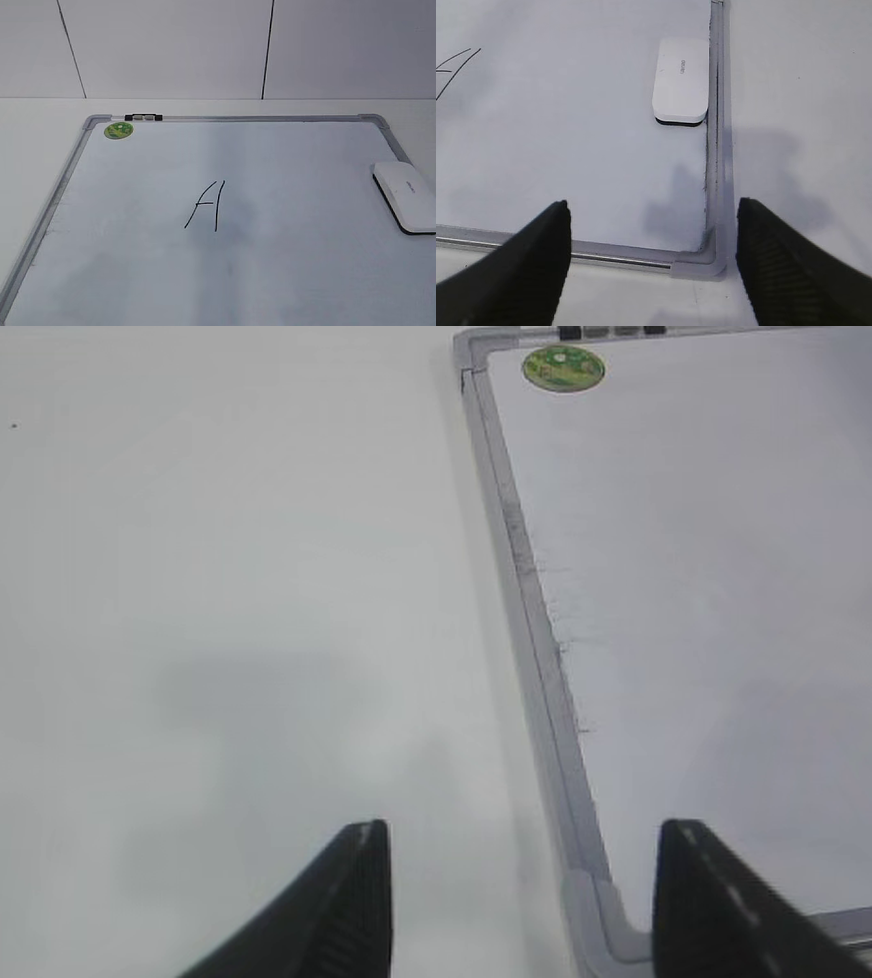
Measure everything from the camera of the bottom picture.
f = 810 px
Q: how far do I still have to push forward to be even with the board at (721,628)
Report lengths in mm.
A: 279mm
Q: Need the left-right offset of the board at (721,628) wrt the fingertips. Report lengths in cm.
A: 10.2cm to the right
